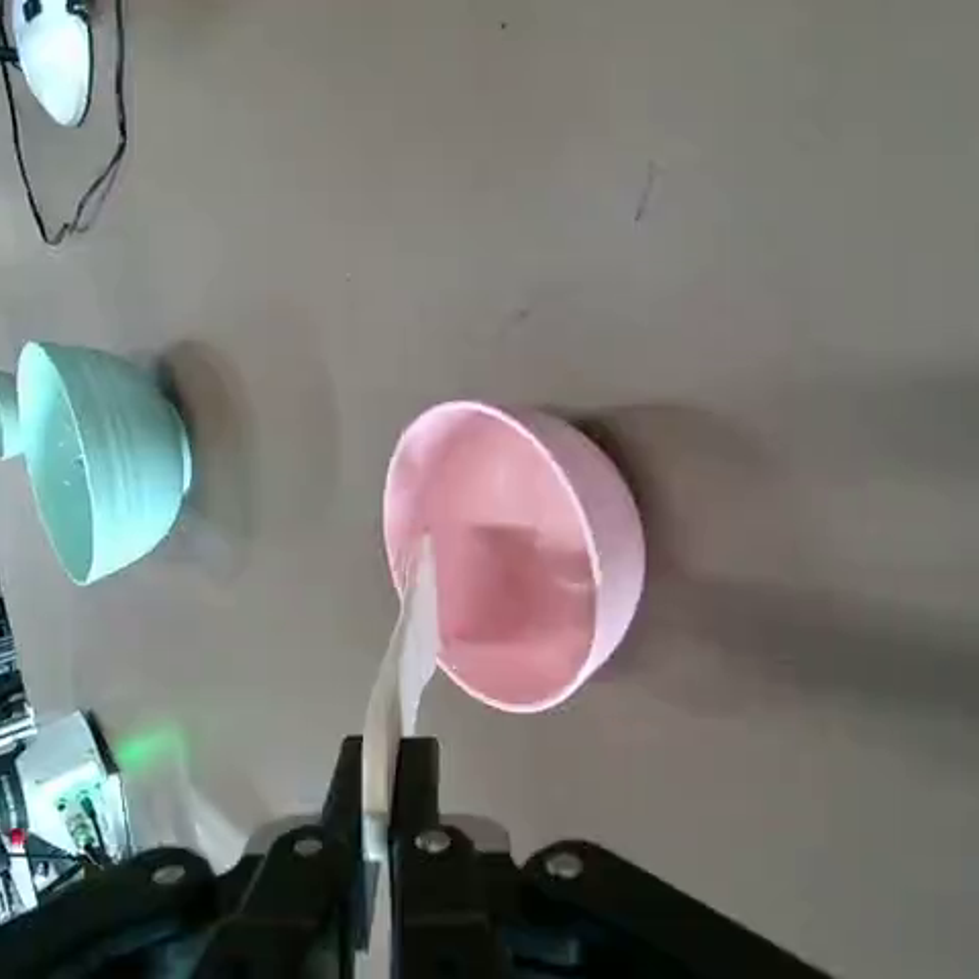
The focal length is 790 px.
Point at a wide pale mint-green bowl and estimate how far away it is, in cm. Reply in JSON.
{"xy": [107, 453], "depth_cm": 56.5}
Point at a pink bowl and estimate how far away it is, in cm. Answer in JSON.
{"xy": [529, 519], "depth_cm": 33.7}
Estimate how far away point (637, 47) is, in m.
0.268
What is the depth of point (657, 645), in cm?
31.3
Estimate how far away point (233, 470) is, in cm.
60.2
